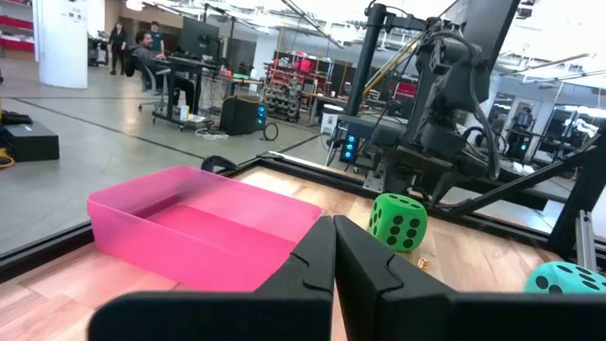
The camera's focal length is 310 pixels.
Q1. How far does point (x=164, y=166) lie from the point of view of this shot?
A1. 3.028 m

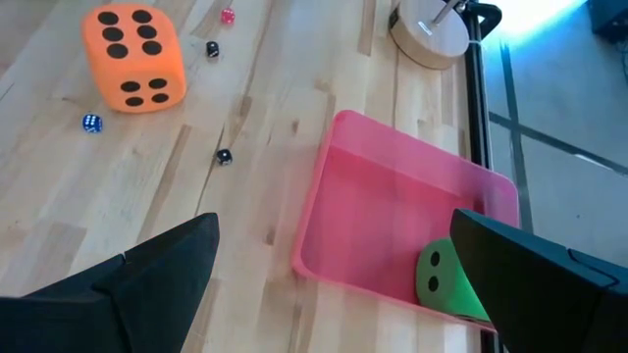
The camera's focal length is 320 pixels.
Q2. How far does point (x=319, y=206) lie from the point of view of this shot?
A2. 0.383 m

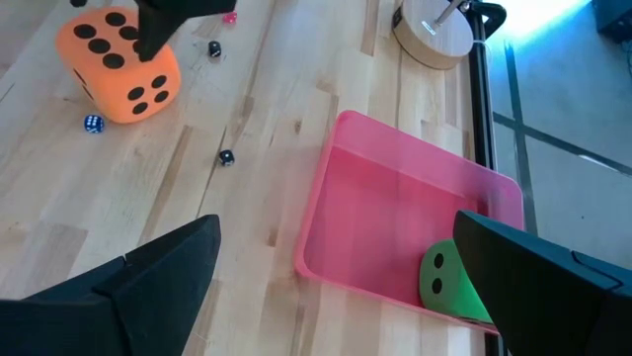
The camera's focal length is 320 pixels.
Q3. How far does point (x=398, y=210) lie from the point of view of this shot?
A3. 0.415 m

